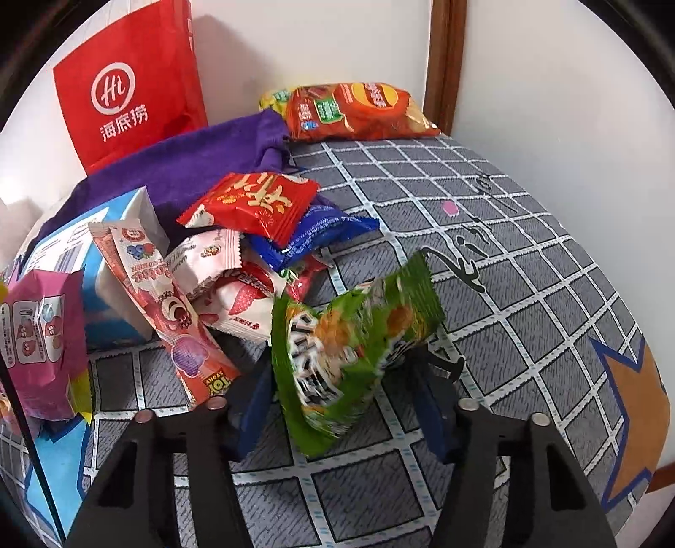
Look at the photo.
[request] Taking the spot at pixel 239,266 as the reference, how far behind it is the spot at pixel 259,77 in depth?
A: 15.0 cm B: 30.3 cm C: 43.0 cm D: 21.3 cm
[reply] D
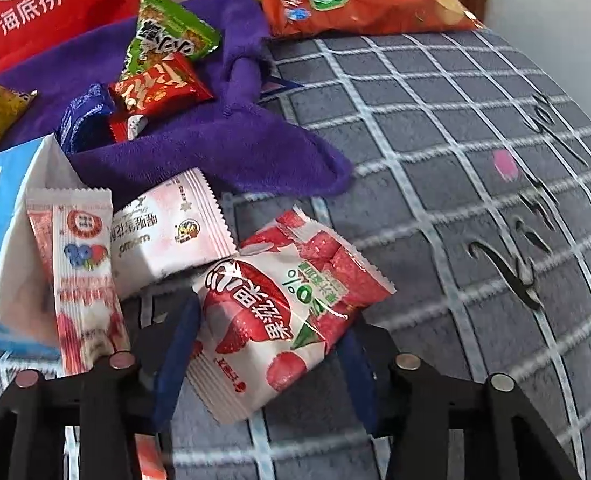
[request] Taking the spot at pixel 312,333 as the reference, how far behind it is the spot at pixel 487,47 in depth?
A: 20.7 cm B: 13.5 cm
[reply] B
